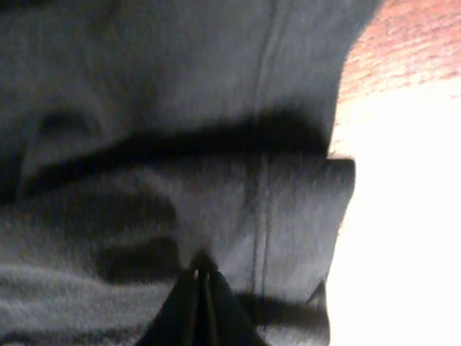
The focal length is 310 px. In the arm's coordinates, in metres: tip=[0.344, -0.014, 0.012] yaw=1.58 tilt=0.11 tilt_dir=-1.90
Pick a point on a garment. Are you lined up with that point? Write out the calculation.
Garment: at (114, 124)
Spot straight below the gripper: (205, 252)
Offset right in the image ≈ -0.031 m
Offset up in the image ≈ 0.044 m
Image right, in the arm's axes = (cos(yaw), sin(yaw)) = (cos(1.58), sin(1.58)) = (-0.009, 1.000)
Image up, in the arm's axes = (-sin(yaw), cos(yaw)) = (-1.000, -0.009)
Move = offset right · image right + offset up · image up = -0.031 · (-0.009, 1.000) + 0.044 · (-1.000, -0.009) = (-0.044, -0.031) m
Target = tip + move = (0.344, -0.014) + (-0.044, -0.031) = (0.300, -0.045) m
Length of the move = √((-0.044)² + (-0.031)²) = 0.054 m
Lined up (within 0.02 m)? 0.054 ≥ 0.02, so no
